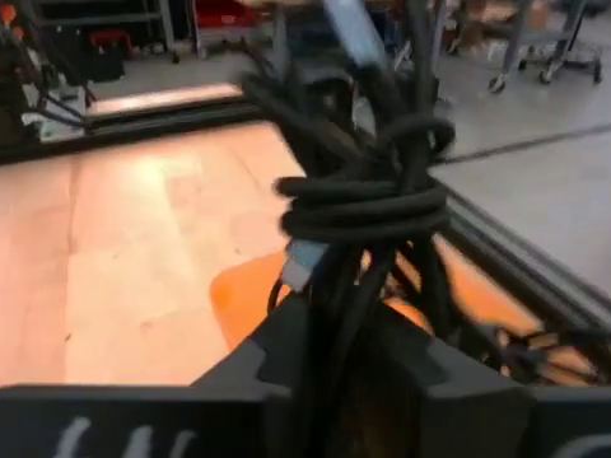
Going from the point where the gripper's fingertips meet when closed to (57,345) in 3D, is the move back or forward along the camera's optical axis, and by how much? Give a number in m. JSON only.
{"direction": "forward", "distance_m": 0.151}

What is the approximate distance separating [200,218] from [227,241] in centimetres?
4.6

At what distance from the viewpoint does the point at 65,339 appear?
0.266 meters

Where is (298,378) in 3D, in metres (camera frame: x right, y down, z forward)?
(-0.001, 0.023, 0.062)

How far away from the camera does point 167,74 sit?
3.373 meters

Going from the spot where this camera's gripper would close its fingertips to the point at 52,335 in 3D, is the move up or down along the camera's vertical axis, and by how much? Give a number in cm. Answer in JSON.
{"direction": "down", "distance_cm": 5.3}

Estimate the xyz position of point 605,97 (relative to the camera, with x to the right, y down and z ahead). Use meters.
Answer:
(2.233, -0.984, 3.165)

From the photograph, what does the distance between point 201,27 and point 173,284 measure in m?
3.818

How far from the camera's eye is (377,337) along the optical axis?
0.077 metres

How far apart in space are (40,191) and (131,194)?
3.98 inches

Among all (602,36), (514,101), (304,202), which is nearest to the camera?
(304,202)

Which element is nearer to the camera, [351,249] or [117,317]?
[351,249]

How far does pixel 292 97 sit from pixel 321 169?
0.021 meters

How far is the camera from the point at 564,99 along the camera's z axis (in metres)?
3.113

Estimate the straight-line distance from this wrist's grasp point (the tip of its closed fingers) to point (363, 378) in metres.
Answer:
0.029

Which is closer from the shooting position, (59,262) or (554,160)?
(59,262)

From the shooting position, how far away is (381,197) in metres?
0.086

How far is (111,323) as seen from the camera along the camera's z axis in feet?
0.911

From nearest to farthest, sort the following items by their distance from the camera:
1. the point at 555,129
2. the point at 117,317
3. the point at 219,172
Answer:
the point at 117,317, the point at 219,172, the point at 555,129

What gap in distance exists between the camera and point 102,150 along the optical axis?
0.491m

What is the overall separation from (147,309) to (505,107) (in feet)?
10.542

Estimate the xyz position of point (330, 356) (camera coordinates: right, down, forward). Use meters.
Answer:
(0.005, 0.027, 0.087)

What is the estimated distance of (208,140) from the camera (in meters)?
0.513

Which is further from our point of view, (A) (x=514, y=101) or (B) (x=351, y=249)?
(A) (x=514, y=101)

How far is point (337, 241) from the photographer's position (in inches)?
3.39

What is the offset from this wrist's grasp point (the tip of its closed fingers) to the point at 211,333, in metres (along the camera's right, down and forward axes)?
(-0.068, 0.052, 0.164)

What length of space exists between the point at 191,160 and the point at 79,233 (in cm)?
15.6
